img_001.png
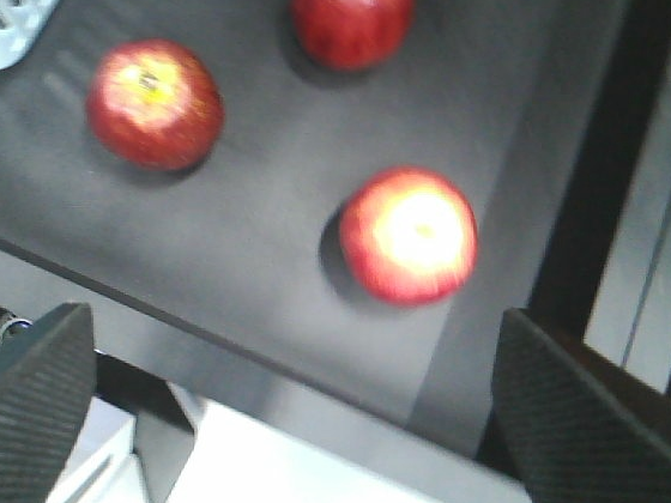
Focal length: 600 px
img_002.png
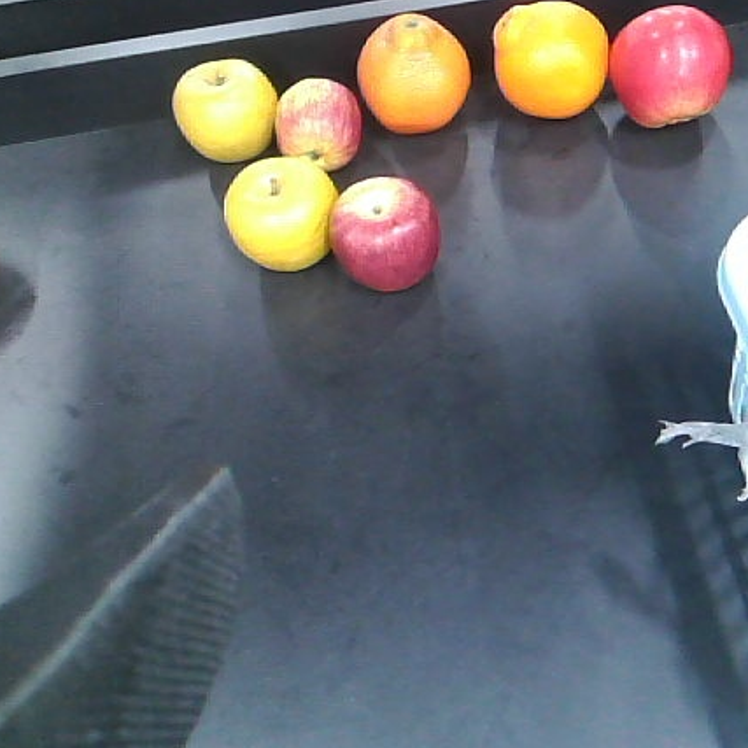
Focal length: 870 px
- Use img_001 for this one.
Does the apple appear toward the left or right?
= left
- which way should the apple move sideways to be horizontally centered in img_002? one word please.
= left
